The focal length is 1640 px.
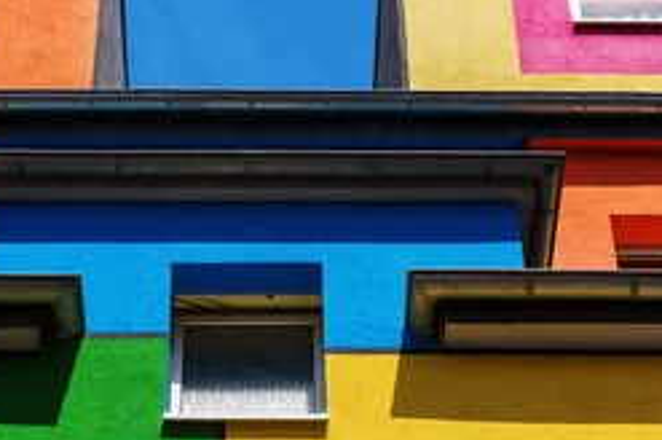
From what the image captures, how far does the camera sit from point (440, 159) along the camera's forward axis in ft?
34.4

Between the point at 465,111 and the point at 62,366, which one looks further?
the point at 465,111

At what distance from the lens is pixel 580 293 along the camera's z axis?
31.2ft

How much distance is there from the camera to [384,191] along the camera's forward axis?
34.6ft

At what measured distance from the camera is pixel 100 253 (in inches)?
399

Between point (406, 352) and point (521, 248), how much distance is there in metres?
1.19

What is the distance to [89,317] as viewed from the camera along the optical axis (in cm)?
973

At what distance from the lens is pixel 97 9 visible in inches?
512

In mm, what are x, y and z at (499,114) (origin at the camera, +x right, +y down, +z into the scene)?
(1212, -760, 11874)

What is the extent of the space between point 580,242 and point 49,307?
3.86 m

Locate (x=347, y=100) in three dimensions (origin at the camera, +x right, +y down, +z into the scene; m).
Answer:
(0.11, -0.84, 11.58)

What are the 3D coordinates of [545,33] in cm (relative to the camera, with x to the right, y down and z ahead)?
(166, -144, 1286)

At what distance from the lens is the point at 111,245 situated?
10.2 metres

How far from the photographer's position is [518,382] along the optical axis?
9379mm

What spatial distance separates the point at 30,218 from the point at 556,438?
3.62 metres

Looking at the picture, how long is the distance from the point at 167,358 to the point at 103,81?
5.29 meters

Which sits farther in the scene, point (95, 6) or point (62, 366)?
point (95, 6)

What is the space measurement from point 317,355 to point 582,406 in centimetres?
163

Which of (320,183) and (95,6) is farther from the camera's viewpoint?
(95,6)

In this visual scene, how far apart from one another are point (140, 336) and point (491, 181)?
8.24 ft

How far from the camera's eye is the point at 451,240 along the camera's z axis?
10337 mm
